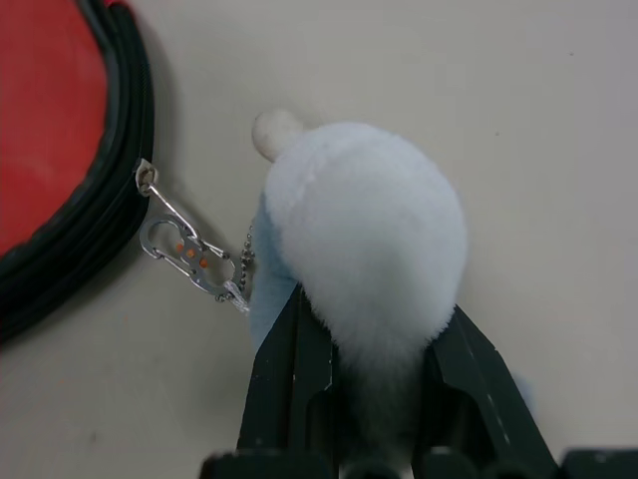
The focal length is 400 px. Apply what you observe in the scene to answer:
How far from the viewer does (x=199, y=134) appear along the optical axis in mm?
147

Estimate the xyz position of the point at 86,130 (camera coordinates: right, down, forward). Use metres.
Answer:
(-0.074, -0.036, 0.126)

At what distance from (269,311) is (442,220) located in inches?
1.89

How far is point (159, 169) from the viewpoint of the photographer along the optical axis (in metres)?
0.14

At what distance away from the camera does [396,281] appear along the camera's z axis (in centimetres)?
6.2

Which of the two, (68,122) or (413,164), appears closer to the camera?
(413,164)

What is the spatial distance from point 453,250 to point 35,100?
137 millimetres

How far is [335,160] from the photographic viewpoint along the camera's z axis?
0.07 metres

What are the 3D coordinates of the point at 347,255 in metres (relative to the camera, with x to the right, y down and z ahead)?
(0.005, 0.002, 0.063)

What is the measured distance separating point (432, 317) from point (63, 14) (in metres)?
0.15

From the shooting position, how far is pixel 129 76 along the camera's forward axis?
0.13 metres

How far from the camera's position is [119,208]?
0.394 feet

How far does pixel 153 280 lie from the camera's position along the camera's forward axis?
0.12 m

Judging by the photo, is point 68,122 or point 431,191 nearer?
point 431,191

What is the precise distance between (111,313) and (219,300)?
32mm

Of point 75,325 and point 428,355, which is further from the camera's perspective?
point 75,325

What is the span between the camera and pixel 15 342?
4.36 inches

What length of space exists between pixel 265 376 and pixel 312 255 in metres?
0.02

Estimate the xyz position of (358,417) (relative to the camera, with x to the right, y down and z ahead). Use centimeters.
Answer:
(0.7, 2.9, 6.5)

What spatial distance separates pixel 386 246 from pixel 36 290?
102mm

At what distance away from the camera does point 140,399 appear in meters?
0.11
